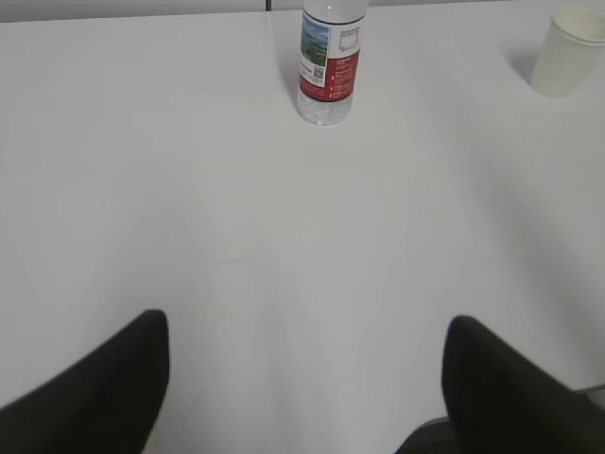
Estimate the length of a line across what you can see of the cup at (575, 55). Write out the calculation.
True size ≈ 5.8 cm
Opposite edges: (544, 44), (595, 62)
Apparent size = √((595 − 544)² + (62 − 44)²) = 54 px
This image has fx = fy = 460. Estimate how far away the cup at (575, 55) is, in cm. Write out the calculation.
Depth = focal length × true size ÷ apparent size = 460 × 5.8 ÷ 54 = 49.4 cm
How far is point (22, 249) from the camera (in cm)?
39.2
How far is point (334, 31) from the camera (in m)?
0.436
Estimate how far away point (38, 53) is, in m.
0.580
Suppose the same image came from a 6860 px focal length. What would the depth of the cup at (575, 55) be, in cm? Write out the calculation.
Depth = focal length × true size ÷ apparent size = 6860 × 5.8 ÷ 54 = 736.8 cm
